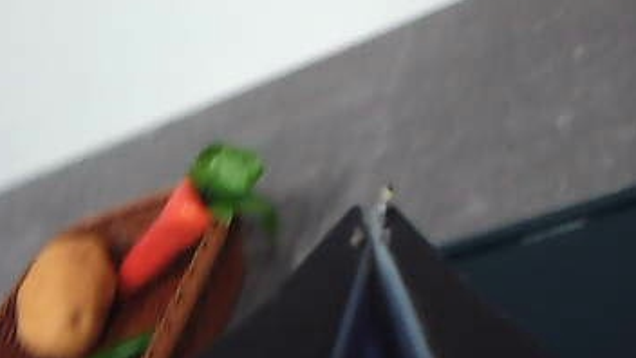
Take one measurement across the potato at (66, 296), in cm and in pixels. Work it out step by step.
Physical size ≈ 6.0 cm
Endpoints: (23, 282), (109, 310)
Apparent size = sqrt((109 - 23)^2 + (310 - 282)^2) = 90 px
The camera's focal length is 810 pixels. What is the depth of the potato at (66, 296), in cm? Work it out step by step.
Depth = focal length * physical size / apparent size = 810 * 6.0 / 90 = 54.0 cm
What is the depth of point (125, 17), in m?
0.856
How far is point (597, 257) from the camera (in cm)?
42.2
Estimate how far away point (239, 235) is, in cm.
55.7
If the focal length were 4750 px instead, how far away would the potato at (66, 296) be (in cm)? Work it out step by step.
Depth = focal length * physical size / apparent size = 4750 * 6.0 / 90 = 316.7 cm
